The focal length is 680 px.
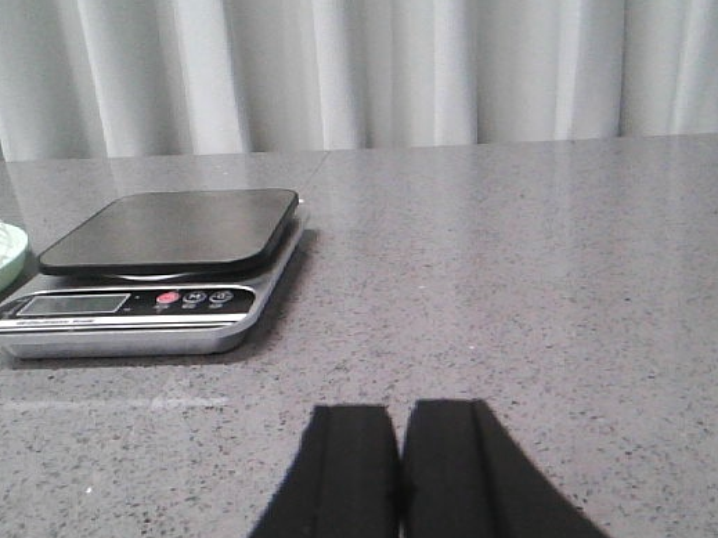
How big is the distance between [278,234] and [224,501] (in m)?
0.206

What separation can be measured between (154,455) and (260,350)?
0.088 m

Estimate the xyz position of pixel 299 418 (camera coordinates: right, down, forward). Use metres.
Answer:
(-0.026, 0.065, 0.298)

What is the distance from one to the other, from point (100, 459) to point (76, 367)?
0.287 feet

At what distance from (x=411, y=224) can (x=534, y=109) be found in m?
0.321

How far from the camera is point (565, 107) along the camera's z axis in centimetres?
75.3

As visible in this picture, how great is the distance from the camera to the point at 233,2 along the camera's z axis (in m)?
0.756

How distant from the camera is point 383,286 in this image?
421 mm

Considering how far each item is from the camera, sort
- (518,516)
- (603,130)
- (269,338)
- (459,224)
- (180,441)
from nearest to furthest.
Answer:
(518,516) → (180,441) → (269,338) → (459,224) → (603,130)

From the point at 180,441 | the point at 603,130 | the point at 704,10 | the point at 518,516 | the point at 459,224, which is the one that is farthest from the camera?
the point at 603,130

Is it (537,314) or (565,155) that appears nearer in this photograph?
(537,314)

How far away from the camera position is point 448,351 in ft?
1.120

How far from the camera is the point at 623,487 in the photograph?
243mm

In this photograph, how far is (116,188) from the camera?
2.274 feet

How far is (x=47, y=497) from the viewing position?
0.868 feet

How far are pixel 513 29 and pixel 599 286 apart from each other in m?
0.437

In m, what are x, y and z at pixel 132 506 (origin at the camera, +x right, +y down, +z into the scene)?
(-0.083, 0.087, 0.256)

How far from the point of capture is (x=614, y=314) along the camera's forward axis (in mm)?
365

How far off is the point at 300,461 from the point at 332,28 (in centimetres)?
71.5

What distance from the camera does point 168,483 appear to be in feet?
0.874

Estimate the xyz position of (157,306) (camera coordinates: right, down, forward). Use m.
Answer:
(-0.107, 0.020, 0.366)

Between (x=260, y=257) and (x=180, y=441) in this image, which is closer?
(x=180, y=441)

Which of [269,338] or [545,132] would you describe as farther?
[545,132]
